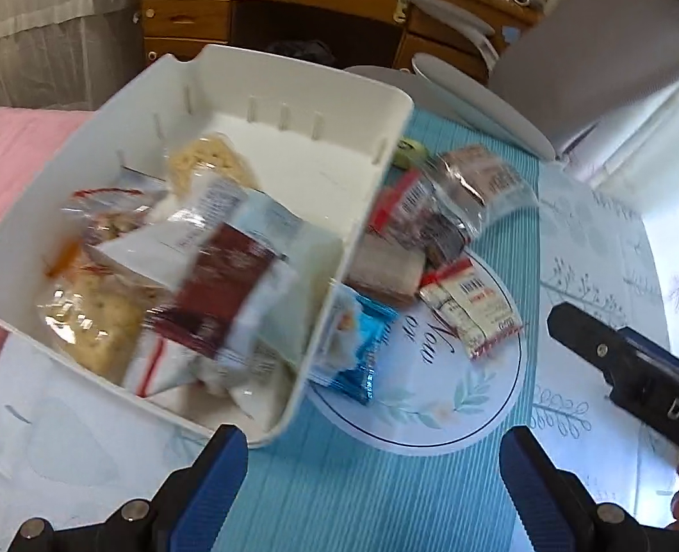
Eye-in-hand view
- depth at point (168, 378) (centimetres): 20.5
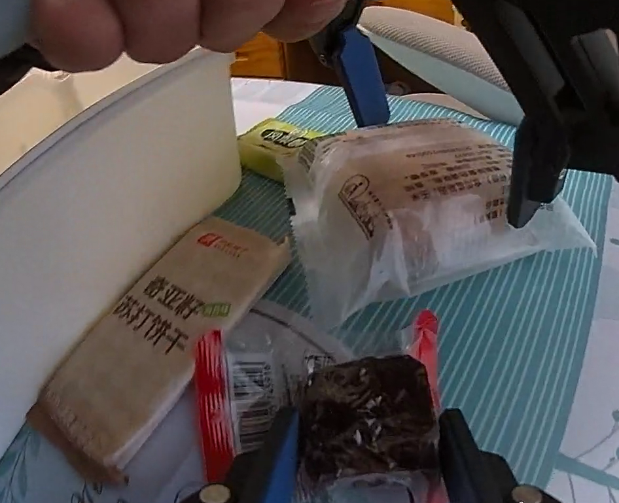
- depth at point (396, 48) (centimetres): 24.1
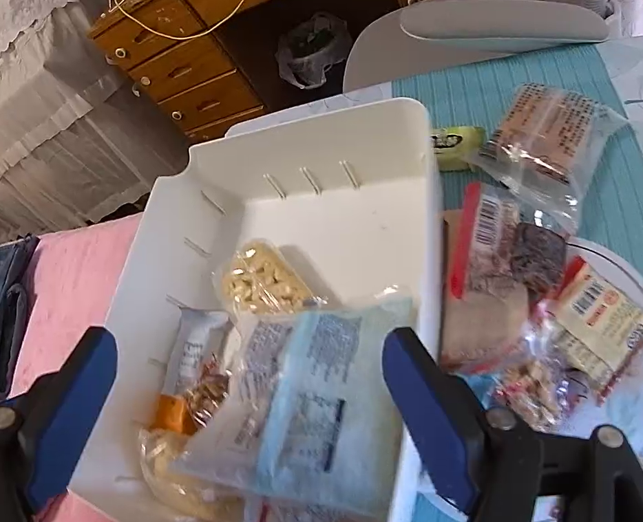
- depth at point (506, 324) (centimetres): 25.3
